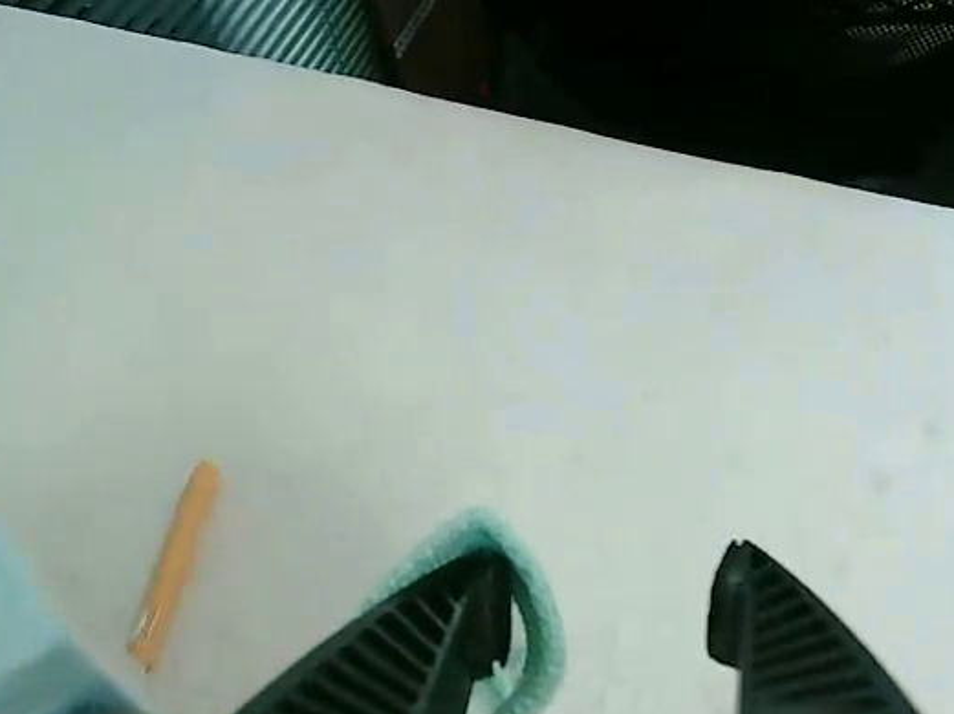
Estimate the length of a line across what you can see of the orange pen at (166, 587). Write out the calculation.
True span ≈ 8.2 cm
Opposite edges: (138, 663), (212, 464)
Apparent span = √((212 − 138)² + (663 − 464)²) = 212 px
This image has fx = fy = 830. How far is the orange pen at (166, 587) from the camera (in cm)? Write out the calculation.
Depth = focal length × true span ÷ apparent span = 830 × 8.2 ÷ 212 = 32.1 cm
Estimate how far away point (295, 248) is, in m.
0.396
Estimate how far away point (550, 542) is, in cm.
32.9
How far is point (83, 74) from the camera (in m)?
0.450
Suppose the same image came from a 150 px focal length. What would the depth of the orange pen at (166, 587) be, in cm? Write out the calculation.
Depth = focal length × true span ÷ apparent span = 150 × 8.2 ÷ 212 = 5.8 cm
